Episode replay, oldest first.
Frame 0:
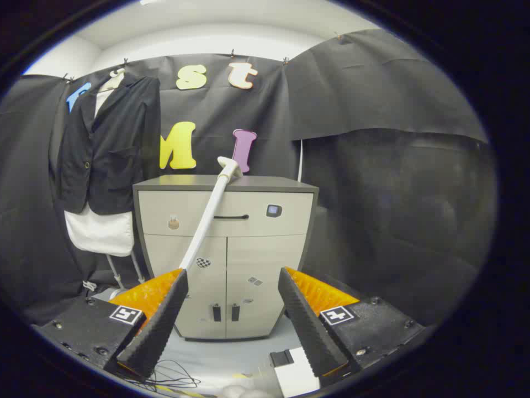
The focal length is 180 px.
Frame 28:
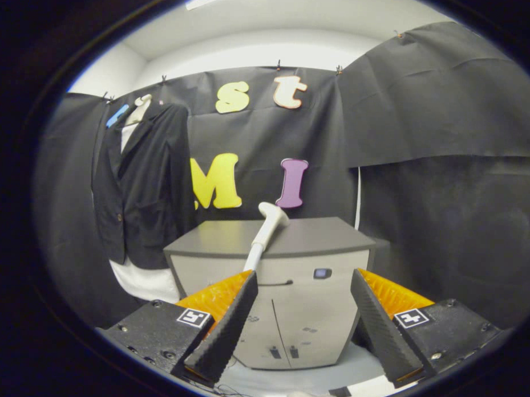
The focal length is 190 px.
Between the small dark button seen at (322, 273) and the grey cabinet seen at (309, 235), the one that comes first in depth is the small dark button.
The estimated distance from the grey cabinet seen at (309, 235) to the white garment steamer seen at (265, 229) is 13 cm.
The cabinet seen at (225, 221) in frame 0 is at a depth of 48 cm.
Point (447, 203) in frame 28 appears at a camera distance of 38 cm.
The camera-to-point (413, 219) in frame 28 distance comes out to 55 cm.
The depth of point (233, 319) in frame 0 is 58 cm.
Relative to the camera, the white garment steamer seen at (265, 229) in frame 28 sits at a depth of 44 cm.
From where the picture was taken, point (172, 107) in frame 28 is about 50 cm away.
